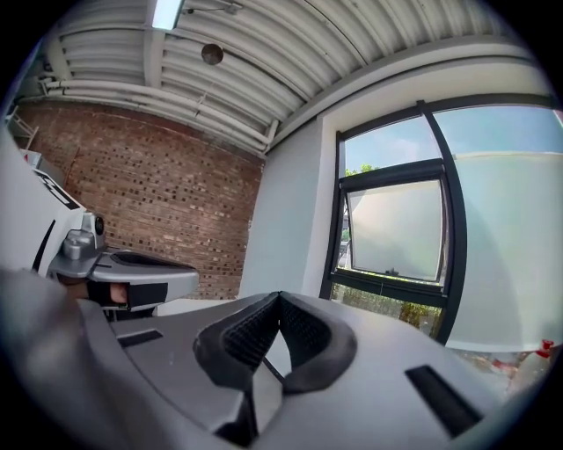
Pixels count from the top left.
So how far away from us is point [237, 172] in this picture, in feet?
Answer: 5.7ft
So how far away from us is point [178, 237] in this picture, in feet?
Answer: 4.3ft
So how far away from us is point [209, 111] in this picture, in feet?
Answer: 3.6ft
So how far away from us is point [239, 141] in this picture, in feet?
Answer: 5.2ft
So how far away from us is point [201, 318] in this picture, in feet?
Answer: 0.2ft
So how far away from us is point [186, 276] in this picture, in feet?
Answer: 0.3ft
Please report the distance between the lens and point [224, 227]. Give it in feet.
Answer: 5.4ft
